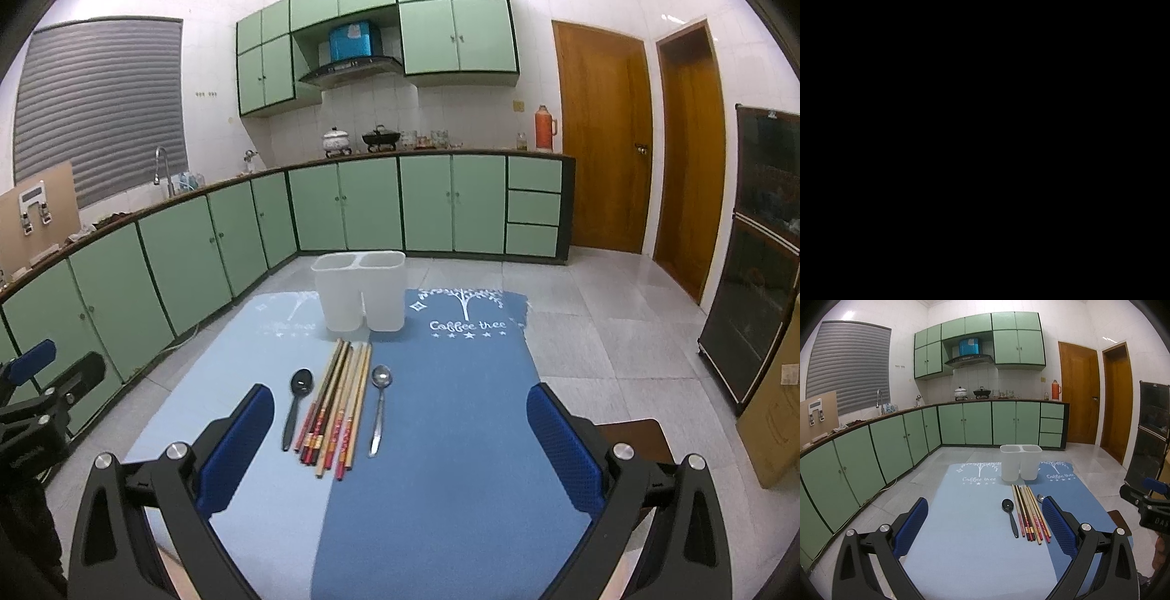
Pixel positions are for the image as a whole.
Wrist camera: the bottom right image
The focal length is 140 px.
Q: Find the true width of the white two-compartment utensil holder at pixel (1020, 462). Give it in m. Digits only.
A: 0.146
